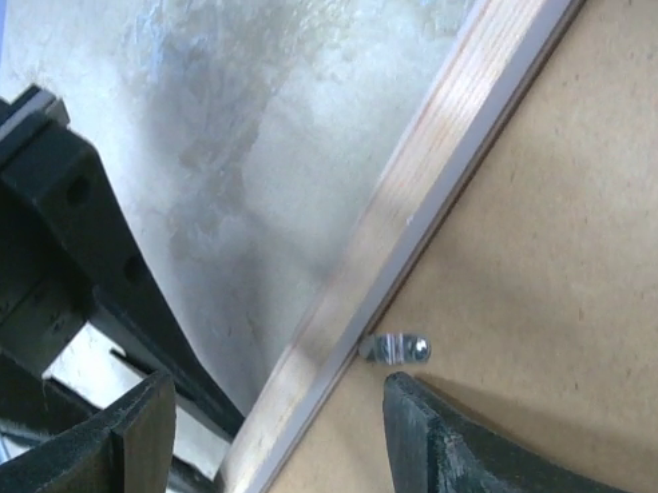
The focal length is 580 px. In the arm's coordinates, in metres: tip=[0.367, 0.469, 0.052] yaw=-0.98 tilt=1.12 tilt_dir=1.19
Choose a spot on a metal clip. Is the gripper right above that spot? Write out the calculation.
Metal clip: pixel (396, 348)
Where the gripper would land: (336, 376)
Error right in the picture ≈ 0.018 m
Error up in the picture ≈ 0.009 m
Picture right, in the arm's axes = (cos(yaw), sin(yaw)) = (cos(-0.98), sin(-0.98)) = (0.557, -0.830)
Picture up, in the arm's axes = (-sin(yaw), cos(yaw)) = (0.830, 0.557)
Move = error right × picture right + error up × picture up = 0.018 × (0.557, -0.830) + 0.009 × (0.830, 0.557) = (0.017, -0.010) m
Target = tip + move = (0.367, 0.469) + (0.017, -0.010) = (0.384, 0.459) m
Distance to move = √(0.017² + (-0.010)²) = 0.01972 m
Lined up (within 0.02 m)? 0.01972 < 0.02, so yes
